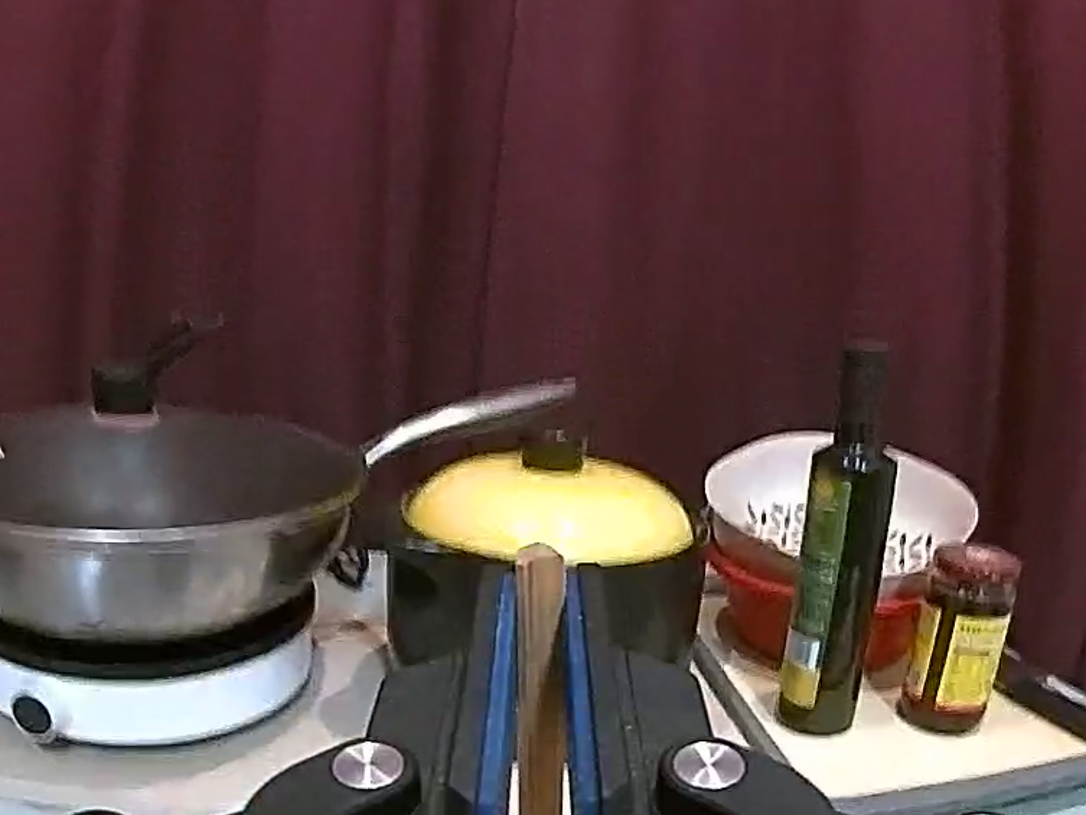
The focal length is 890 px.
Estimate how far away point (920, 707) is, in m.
0.567
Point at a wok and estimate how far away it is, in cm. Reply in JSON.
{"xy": [80, 520], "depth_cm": 42.3}
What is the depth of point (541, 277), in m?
0.877
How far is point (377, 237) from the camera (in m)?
0.892
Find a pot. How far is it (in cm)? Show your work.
Pixel: (600, 512)
Endpoints: (388, 547), (704, 547)
Apparent size = 704 − 388 = 316 px
Real size ≈ 20.4 cm
Distance from the camera = focal length × real size / apparent size = 890 × 20.4 / 316 = 57.5 cm
